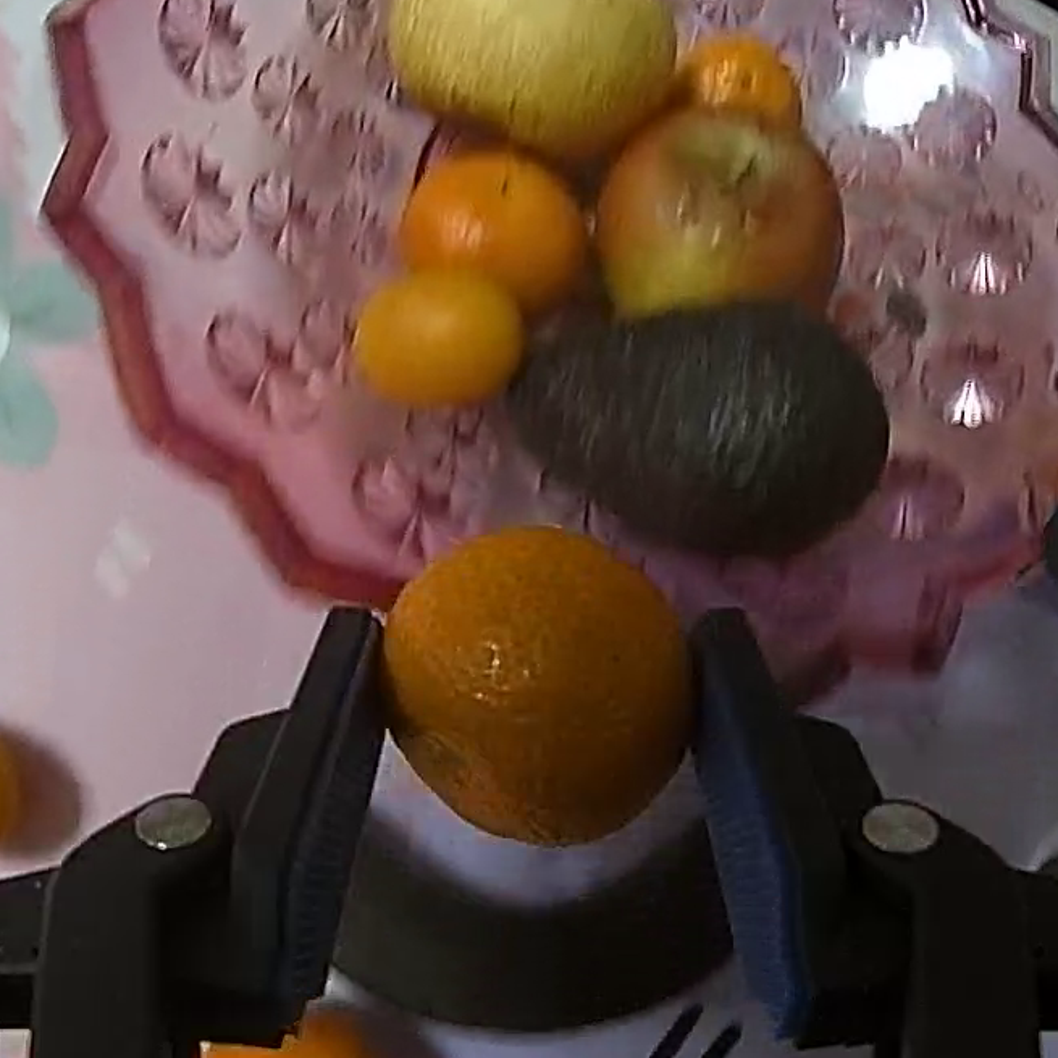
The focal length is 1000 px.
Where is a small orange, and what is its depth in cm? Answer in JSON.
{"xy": [495, 217], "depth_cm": 22.9}
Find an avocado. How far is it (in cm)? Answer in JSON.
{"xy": [719, 427], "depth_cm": 19.2}
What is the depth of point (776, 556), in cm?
20.5
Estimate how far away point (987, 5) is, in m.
0.27
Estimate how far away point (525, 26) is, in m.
0.22
